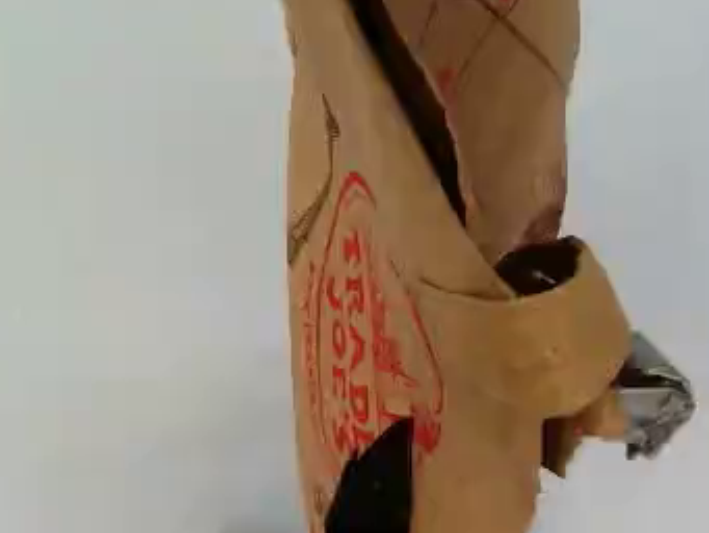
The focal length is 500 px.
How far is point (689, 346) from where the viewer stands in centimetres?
66.8

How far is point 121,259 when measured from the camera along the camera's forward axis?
77.5 centimetres

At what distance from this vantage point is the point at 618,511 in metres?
0.656

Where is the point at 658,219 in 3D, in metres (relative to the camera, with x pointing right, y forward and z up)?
(0.430, 0.692, 0.067)

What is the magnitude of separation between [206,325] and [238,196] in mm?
191

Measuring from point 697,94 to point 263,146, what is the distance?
614 mm

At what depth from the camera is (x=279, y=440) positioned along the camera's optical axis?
0.723 metres

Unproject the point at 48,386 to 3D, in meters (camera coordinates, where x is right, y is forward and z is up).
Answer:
(-0.457, 0.770, -0.183)

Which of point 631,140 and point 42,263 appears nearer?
point 631,140

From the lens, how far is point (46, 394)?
0.770m

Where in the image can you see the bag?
(508, 409)

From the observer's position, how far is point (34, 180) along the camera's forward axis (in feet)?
2.619

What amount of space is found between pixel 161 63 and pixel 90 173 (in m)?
0.185

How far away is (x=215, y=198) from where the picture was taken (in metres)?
0.767

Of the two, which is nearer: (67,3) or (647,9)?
(647,9)

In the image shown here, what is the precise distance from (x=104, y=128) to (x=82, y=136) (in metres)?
0.035

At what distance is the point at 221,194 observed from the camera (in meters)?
0.767
